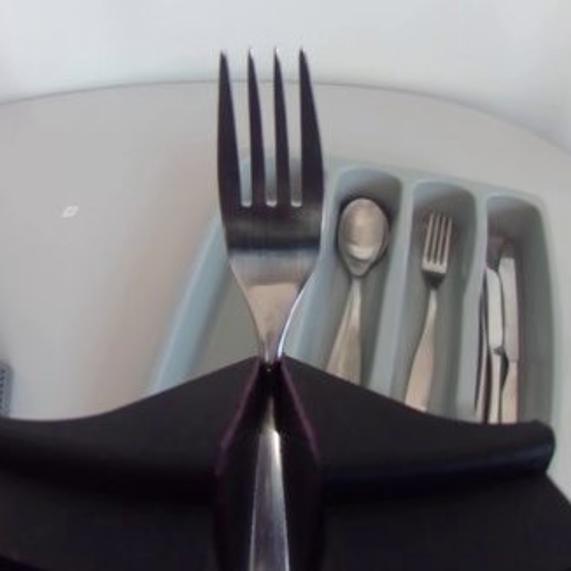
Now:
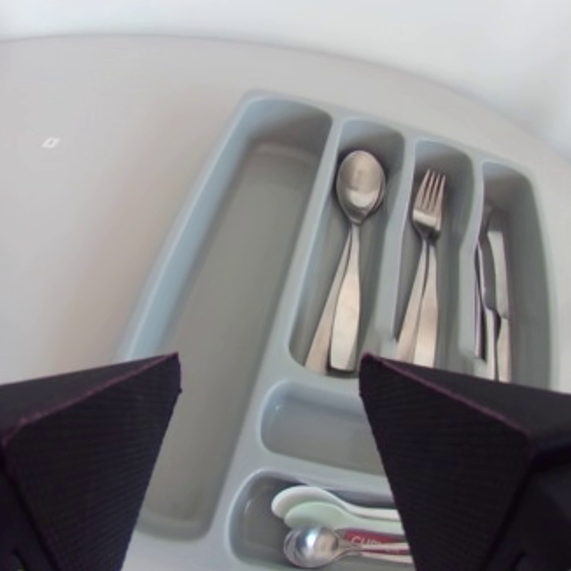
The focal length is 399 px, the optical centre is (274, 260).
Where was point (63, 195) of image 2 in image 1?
[85, 266]
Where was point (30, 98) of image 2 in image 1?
[48, 164]
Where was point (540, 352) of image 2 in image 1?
[545, 394]
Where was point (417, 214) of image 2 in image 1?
[425, 263]
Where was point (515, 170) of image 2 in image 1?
[523, 200]
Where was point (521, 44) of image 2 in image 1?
[527, 47]
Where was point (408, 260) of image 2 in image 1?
[415, 309]
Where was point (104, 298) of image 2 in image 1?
[127, 366]
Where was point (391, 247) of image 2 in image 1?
[392, 296]
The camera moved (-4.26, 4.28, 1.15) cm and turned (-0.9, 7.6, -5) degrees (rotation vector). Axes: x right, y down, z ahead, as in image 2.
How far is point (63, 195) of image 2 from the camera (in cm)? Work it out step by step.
Match in image 1: (85, 266)
Lens distortion: too large to triangulate
Estimated depth ≈ 33.4 cm
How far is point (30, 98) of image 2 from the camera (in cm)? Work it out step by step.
Match in image 1: (48, 164)
Lens distortion: too large to triangulate
Estimated depth ≈ 42.3 cm
